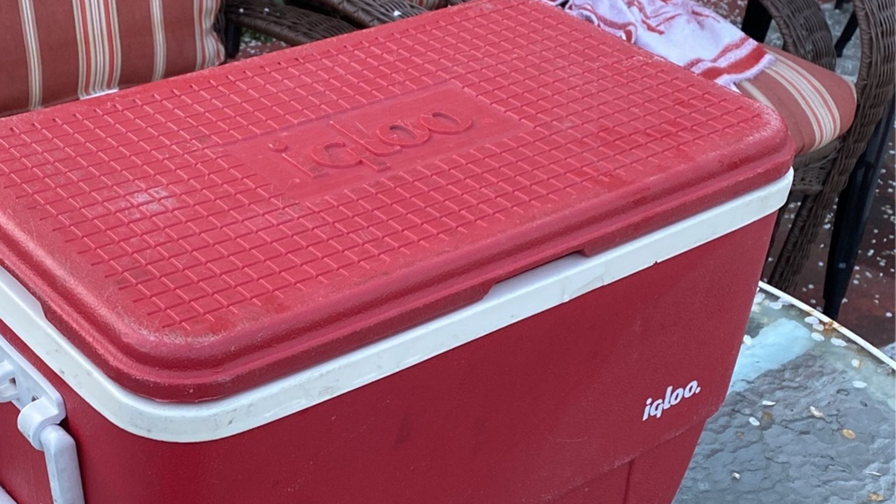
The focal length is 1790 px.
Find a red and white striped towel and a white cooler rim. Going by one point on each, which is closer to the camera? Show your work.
Red and white striped towel: pixel (632, 8), depth ≈ 247.3 cm
White cooler rim: pixel (347, 365), depth ≈ 108.1 cm
Compare the depths: 108.1 < 247.3
Closer: white cooler rim
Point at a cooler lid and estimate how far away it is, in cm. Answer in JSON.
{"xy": [338, 189], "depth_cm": 115.3}
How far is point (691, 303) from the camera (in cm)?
125.9
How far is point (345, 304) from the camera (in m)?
1.066
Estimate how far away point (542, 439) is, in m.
1.237
